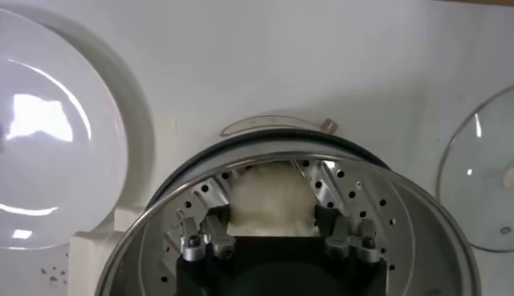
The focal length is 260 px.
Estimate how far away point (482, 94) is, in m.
0.39
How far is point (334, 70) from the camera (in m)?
0.37
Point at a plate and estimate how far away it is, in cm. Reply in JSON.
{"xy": [63, 139], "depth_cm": 36.3}
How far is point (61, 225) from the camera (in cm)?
39.0
